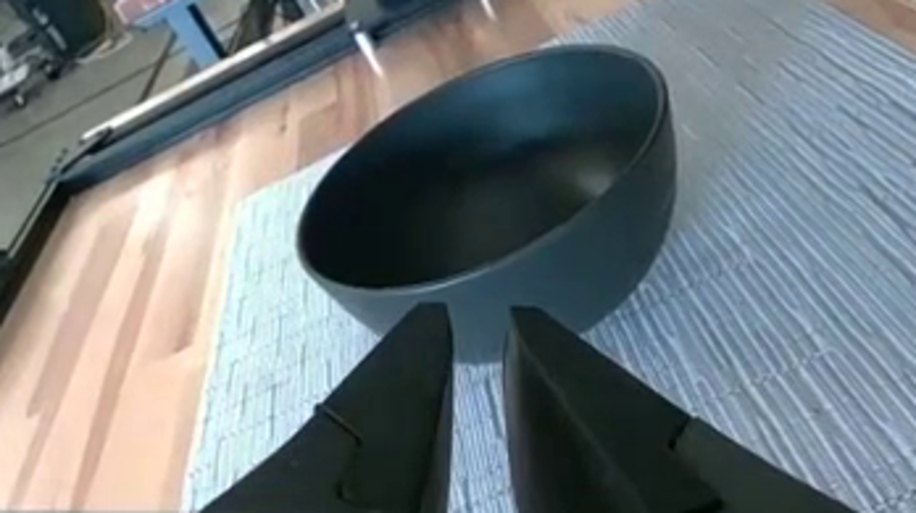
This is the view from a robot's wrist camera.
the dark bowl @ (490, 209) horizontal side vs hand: right
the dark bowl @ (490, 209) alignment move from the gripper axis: 1 inch right and 3 inches down
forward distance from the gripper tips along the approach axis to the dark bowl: 10 inches
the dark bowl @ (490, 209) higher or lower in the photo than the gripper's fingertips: higher
